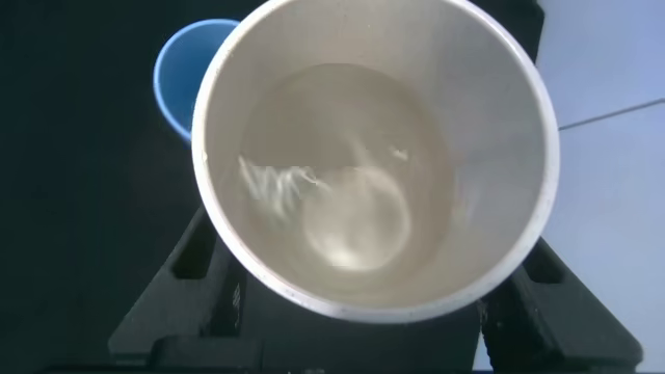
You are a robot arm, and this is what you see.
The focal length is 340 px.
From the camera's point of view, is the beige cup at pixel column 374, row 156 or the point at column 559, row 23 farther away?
The point at column 559, row 23
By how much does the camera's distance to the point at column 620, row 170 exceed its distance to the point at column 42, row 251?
0.047 metres
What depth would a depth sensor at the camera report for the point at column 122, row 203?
0.262 metres
